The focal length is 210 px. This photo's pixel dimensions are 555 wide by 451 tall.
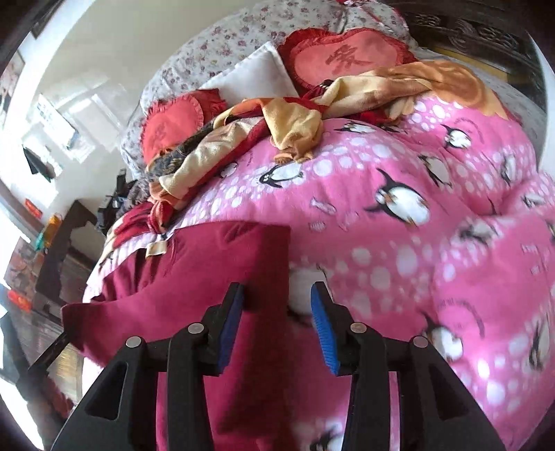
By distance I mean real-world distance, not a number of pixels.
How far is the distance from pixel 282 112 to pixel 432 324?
0.948ft

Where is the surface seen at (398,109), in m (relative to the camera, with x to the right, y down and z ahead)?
(0.195, -0.201, 0.265)

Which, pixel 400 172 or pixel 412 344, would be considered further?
pixel 400 172

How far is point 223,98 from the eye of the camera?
20.14 inches

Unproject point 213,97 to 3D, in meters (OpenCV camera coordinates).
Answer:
(-0.182, -0.383, 0.495)

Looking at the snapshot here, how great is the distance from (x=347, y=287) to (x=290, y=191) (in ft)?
0.33

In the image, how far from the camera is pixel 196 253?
7.76 inches

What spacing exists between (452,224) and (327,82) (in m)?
0.36

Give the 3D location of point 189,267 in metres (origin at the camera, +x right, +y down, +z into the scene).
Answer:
(-0.082, 0.032, 0.186)

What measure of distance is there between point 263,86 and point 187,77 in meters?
0.32

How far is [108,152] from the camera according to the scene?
3.228 ft

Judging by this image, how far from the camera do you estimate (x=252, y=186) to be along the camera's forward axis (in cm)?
22.8

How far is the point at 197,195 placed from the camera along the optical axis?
0.966ft

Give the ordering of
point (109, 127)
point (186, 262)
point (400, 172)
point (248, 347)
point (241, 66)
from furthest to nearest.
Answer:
point (109, 127), point (241, 66), point (186, 262), point (400, 172), point (248, 347)

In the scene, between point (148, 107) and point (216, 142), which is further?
point (148, 107)

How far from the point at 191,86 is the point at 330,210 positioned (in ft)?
2.44

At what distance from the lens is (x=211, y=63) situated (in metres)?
0.54

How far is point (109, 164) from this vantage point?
3.444 feet

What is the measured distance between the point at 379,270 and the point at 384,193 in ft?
0.21

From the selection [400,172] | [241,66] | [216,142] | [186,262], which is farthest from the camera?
[241,66]

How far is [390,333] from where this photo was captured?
5.13 inches

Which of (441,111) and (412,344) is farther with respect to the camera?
(441,111)

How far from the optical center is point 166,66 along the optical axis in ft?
1.79
